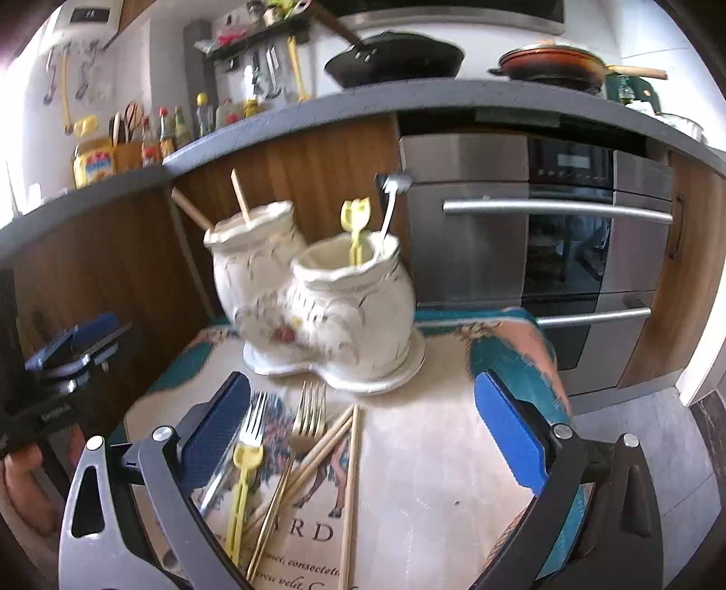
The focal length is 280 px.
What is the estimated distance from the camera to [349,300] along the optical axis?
182 mm

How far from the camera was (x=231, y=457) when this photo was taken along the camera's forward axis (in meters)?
0.187

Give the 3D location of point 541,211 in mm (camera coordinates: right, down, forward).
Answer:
(270, -127, 336)

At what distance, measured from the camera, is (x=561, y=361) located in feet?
1.655

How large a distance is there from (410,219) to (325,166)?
161 millimetres

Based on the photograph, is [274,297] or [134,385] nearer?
[274,297]

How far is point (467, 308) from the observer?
49.0cm

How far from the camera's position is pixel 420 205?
1.364 ft

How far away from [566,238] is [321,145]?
44.4 cm

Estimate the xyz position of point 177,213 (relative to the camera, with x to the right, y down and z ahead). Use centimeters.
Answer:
(-39.7, -18.3, 49.6)

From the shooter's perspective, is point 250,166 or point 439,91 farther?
point 250,166

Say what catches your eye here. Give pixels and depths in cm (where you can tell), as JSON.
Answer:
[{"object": "yellow fork", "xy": [356, 227], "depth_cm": 22.9}, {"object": "white twin ceramic holder", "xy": [317, 299], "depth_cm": 18.7}, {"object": "patterned mat", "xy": [436, 454], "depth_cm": 16.9}, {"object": "silver spoon", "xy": [390, 204]}, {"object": "steel oven", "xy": [545, 236], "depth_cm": 39.3}]

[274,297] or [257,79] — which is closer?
[274,297]

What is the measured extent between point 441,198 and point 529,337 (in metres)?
0.253

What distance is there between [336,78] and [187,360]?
2.267ft

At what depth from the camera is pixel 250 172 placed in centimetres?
43.2

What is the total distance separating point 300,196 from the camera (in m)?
0.442

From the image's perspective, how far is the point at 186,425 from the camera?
66mm
